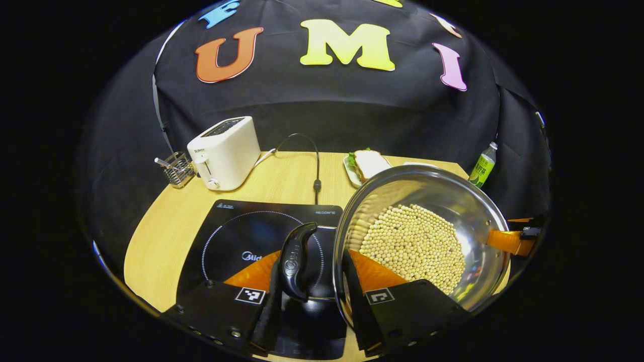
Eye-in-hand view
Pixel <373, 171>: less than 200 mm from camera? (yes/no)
no

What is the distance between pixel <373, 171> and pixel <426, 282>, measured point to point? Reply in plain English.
Around 355 mm.

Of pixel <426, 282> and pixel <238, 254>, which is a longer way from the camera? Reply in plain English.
Pixel <238, 254>, by depth.

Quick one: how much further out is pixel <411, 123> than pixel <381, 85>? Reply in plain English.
Roughly 91 mm farther from the camera.

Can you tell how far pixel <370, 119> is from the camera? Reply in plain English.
Around 539 mm.

